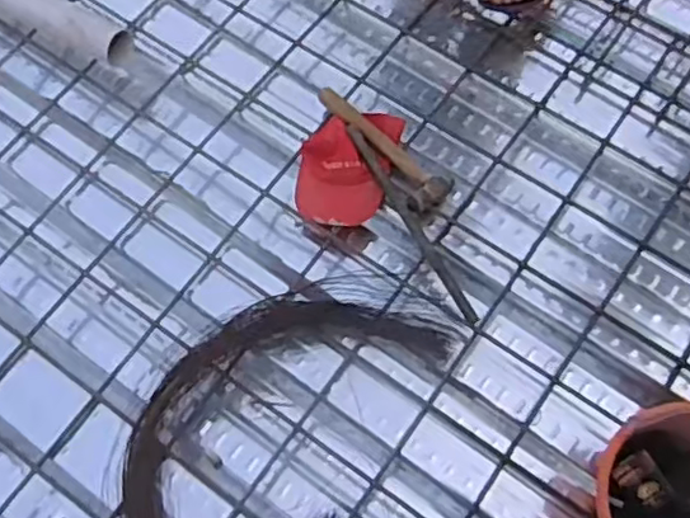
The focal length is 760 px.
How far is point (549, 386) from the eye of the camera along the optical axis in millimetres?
1186

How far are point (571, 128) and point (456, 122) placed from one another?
20.8 cm

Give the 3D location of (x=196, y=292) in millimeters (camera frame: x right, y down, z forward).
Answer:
(-251, 57, 1284)

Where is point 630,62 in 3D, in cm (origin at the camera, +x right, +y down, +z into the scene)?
(53.9, -36.9, 144.0)

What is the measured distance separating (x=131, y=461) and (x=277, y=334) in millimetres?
301

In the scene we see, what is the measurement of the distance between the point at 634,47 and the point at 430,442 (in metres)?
0.857

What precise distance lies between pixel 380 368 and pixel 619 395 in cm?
37.6

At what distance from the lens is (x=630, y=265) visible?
1.279 metres

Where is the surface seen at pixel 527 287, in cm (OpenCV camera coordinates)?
(30.2, 4.7, 124.4)

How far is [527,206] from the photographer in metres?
1.346

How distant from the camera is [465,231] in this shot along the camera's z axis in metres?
1.290

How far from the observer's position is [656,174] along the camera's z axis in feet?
4.276

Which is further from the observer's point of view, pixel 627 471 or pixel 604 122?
pixel 604 122

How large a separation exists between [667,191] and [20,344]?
1.119m

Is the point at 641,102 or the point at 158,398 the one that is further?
the point at 641,102

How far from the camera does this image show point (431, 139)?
4.608 ft

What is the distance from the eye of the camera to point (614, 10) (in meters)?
1.469

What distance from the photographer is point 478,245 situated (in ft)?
4.200

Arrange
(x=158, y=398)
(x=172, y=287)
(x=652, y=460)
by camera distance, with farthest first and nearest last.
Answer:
1. (x=172, y=287)
2. (x=158, y=398)
3. (x=652, y=460)

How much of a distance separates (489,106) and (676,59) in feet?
1.197

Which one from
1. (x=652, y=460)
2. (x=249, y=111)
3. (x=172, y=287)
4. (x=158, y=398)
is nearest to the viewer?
(x=652, y=460)

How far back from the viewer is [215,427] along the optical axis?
4.062 feet
